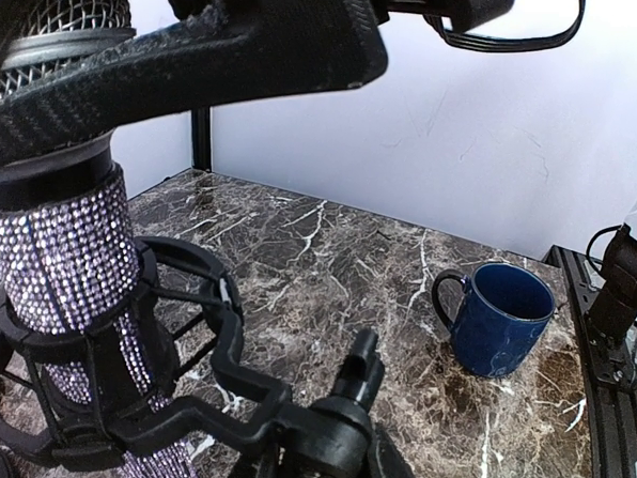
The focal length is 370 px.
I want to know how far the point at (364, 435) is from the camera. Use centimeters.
7.5cm

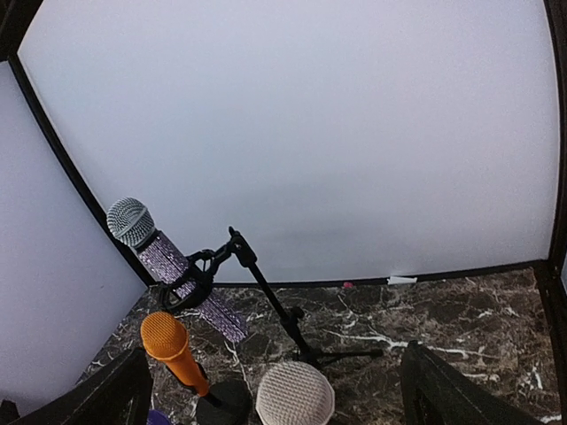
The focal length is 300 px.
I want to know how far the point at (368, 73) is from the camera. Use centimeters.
40.2cm

